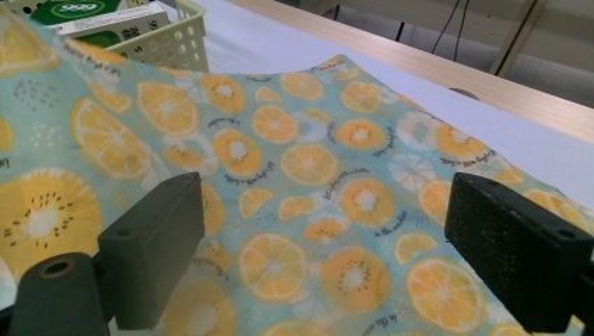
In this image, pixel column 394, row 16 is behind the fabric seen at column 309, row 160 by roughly 1.162 meters.
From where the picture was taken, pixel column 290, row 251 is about 0.221 meters away.
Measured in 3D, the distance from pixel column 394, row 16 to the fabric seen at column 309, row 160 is 1.435 meters.
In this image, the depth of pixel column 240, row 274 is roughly 0.210 meters.
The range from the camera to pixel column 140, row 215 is 0.072 meters.
